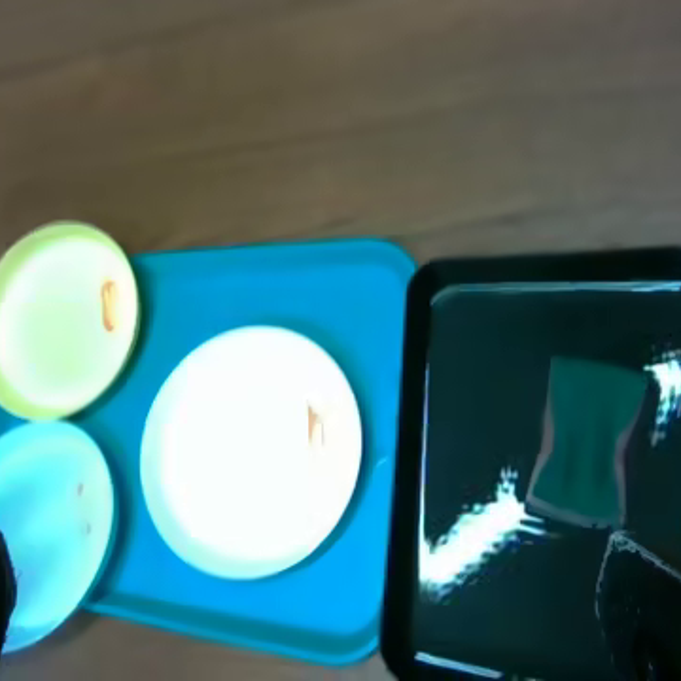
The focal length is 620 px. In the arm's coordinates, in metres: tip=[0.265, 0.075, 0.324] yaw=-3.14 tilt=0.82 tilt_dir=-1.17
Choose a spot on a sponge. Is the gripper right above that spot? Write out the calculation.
Sponge: pixel (596, 390)
Where the gripper would land: (505, 545)
Error right in the picture ≈ 0.064 m
Error up in the picture ≈ 0.095 m
Picture right, in the arm's axes = (cos(yaw), sin(yaw)) = (cos(-3.14), sin(-3.14)) = (-1.000, -0.002)
Picture up, in the arm's axes = (-sin(yaw), cos(yaw)) = (0.002, -1.000)
Move = error right × picture right + error up × picture up = 0.064 × (-1.000, -0.002) + 0.095 × (0.002, -1.000) = (-0.064, -0.095) m
New position = tip + move = (0.265, 0.075) + (-0.064, -0.095) = (0.201, -0.020) m
Length of the move = √((-0.064)² + (-0.095)²) = 0.115 m
Lined up (within 0.02 m)? 0.115 ≥ 0.02, so no
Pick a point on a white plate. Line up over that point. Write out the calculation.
White plate: pixel (252, 445)
Where the gripper would land: (505, 545)
Error right in the picture ≈ -0.183 m
Error up in the picture ≈ 0.071 m
Picture right, in the arm's axes = (cos(yaw), sin(yaw)) = (cos(-3.14), sin(-3.14)) = (-1.000, -0.002)
Picture up, in the arm's axes = (-sin(yaw), cos(yaw)) = (0.002, -1.000)
Move = error right × picture right + error up × picture up = -0.183 × (-1.000, -0.002) + 0.071 × (0.002, -1.000) = (0.183, -0.071) m
New position = tip + move = (0.265, 0.075) + (0.183, -0.071) = (0.448, 0.004) m
Length of the move = √(0.183² + (-0.071)²) = 0.196 m
Already lined up (within 0.02 m)? 0.196 ≥ 0.02, so no
